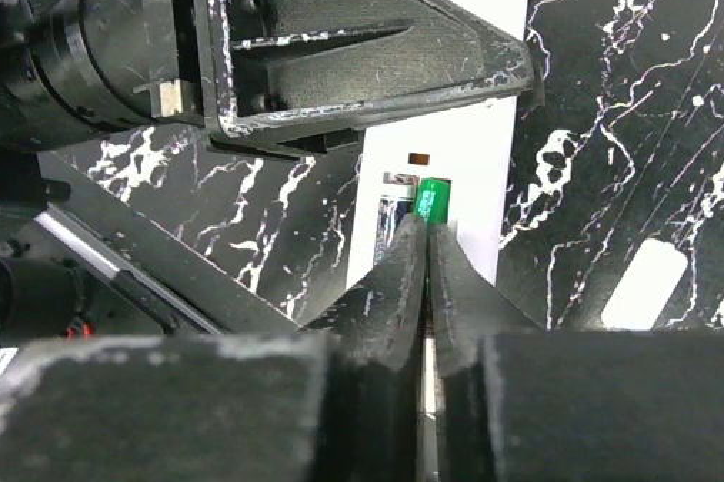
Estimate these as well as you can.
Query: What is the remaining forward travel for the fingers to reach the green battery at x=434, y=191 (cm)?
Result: 1.4 centimetres.
